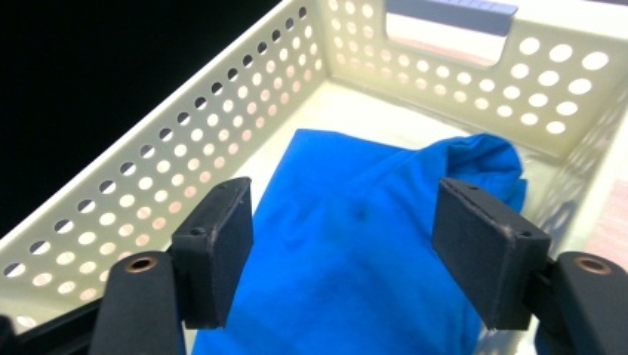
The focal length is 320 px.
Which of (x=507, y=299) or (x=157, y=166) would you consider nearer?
(x=507, y=299)

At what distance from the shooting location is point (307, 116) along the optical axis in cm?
27.4

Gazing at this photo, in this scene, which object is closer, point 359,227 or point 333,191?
point 359,227

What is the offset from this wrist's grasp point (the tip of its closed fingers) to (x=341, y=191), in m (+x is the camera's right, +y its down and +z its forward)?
(0.008, 0.002, 0.084)

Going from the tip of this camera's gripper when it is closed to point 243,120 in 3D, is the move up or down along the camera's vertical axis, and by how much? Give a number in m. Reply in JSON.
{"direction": "up", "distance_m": 0.049}

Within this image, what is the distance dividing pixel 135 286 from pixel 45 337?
18mm

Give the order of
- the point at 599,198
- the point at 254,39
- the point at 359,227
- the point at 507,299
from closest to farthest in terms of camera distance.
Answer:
1. the point at 507,299
2. the point at 599,198
3. the point at 359,227
4. the point at 254,39

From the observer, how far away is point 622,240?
6.84 inches

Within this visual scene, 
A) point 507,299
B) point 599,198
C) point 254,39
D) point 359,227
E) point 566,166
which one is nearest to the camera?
point 507,299

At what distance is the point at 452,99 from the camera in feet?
0.75

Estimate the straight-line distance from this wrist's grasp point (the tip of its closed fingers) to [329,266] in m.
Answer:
0.05

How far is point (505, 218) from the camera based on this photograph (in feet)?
0.24

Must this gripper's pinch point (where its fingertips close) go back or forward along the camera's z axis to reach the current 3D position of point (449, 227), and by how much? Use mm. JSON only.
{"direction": "back", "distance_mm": 20}

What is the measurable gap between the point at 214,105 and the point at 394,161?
12.5 cm

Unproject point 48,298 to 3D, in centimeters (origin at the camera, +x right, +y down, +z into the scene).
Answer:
(-15.5, 7.0, 18.6)

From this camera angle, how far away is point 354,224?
16.0 centimetres

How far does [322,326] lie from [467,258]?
0.09 meters

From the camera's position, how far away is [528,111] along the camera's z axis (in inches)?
7.82

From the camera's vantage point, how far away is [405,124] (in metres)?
0.25

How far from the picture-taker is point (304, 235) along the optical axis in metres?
0.19

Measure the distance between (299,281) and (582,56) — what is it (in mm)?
180

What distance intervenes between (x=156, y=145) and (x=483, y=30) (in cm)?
20.5

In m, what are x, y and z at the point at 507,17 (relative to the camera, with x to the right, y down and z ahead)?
(0.104, -0.086, 0.171)

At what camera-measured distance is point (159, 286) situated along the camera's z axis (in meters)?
0.06

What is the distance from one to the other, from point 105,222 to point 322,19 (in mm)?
210

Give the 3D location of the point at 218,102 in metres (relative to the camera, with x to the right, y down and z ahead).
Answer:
(-0.065, -0.051, 0.219)
